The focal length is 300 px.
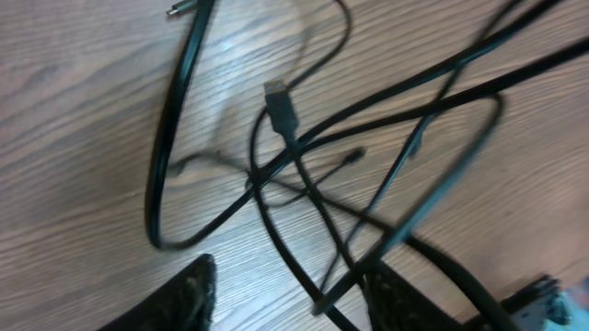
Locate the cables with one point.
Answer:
(294, 159)

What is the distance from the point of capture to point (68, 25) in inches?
9.41

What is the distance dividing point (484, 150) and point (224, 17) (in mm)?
372

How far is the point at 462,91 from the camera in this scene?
0.379 meters

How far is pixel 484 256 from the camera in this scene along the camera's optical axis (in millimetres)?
450

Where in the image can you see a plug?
[281,106]

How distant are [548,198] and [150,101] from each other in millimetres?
584

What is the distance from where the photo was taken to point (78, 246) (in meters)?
0.272

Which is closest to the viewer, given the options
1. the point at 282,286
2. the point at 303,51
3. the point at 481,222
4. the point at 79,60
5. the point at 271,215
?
the point at 79,60

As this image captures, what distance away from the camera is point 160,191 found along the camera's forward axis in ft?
0.936

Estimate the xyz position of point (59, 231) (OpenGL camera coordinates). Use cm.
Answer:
(-21.1, -5.8, -26.4)

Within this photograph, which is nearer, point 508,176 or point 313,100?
point 313,100

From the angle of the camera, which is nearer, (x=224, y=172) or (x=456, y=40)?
(x=224, y=172)

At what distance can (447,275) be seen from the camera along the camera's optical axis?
1.415 ft

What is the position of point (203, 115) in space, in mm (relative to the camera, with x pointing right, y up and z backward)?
(-88, 49, -285)

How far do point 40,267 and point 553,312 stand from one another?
0.714 meters

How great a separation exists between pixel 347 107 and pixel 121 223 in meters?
0.257

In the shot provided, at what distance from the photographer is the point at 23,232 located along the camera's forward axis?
0.256m

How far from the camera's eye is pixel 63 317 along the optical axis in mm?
279
